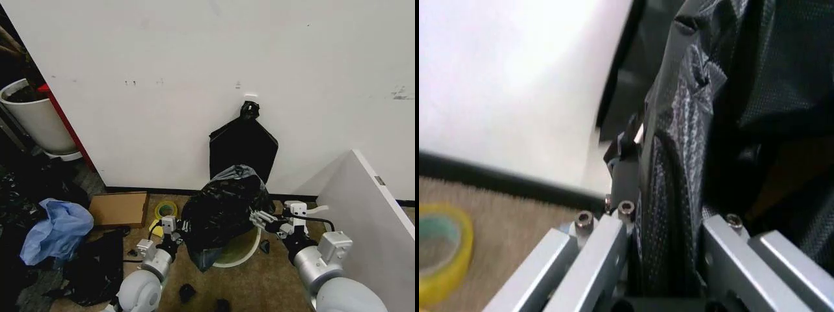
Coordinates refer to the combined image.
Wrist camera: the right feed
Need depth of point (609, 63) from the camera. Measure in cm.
The depth is 39.4 cm.
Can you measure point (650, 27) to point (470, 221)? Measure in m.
Approximately 0.400 m.
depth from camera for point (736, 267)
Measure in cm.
The depth is 6.7 cm.
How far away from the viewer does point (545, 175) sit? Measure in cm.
The camera is 48.5 cm from point (545, 175).
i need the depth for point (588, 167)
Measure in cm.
It's roughly 50.2 cm from the lens.
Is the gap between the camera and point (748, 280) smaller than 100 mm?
yes
